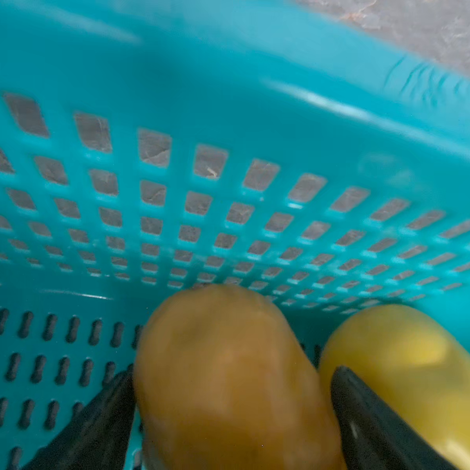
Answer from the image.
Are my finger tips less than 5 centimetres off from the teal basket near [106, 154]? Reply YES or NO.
NO

